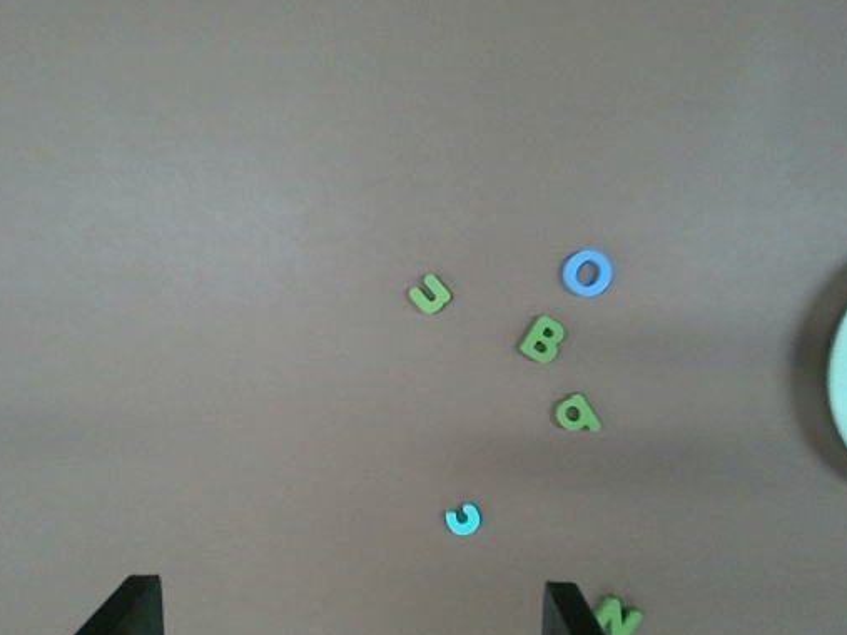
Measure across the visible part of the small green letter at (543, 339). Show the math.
True size ≈ 3.3 cm
Opposite edges: (533, 360), (553, 319)
Size in pixels = sqrt((553 - 533)^2 + (360 - 319)^2) = 46 px
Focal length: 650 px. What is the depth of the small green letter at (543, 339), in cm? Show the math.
Distance = focal length * true size / size in pixels = 650 * 3.3 / 46 = 46.6 cm
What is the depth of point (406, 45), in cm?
46.4
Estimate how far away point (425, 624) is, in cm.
52.3
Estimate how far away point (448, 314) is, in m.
0.489
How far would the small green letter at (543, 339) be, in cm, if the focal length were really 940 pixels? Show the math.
Distance = focal length * true size / size in pixels = 940 * 3.3 / 46 = 67.4 cm
